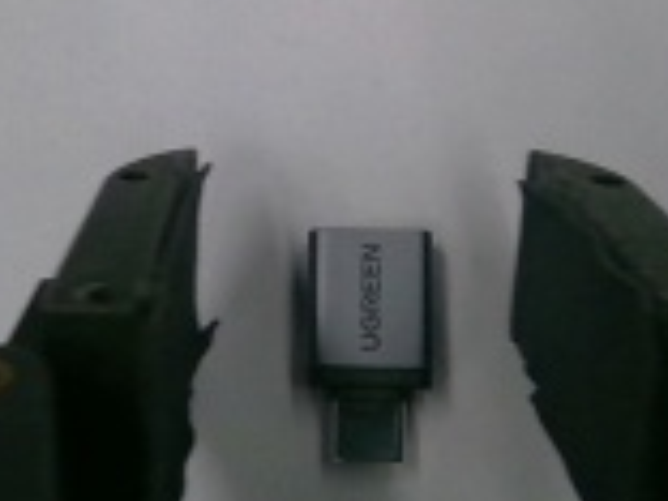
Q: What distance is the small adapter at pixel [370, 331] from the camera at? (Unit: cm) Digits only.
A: 10.8
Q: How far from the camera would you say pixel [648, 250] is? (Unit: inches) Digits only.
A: 2.9
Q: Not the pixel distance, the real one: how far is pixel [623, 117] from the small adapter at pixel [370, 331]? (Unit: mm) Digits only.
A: 44
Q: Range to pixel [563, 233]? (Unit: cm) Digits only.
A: 8.2
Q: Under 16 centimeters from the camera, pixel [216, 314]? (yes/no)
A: yes
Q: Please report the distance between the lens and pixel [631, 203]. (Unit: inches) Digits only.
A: 3.2
